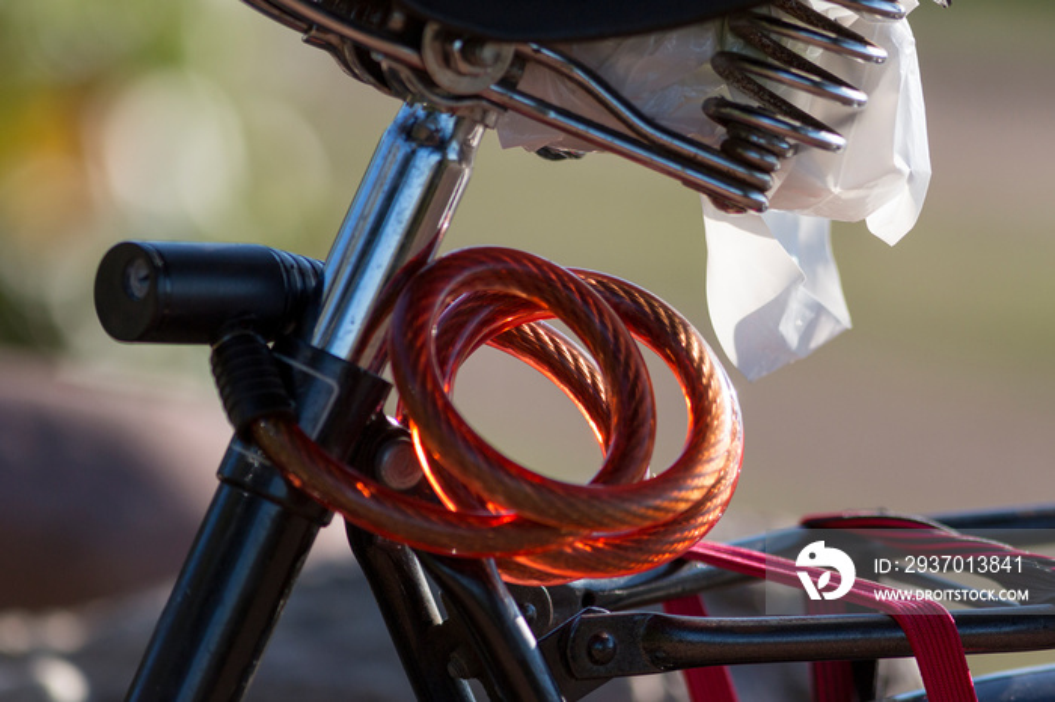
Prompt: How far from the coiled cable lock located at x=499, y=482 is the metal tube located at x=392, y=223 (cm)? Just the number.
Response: 9.5

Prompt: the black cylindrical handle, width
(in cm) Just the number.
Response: 3.1

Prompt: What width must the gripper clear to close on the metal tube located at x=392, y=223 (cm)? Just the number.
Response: 3.0

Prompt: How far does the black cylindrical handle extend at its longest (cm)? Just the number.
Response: 7.1

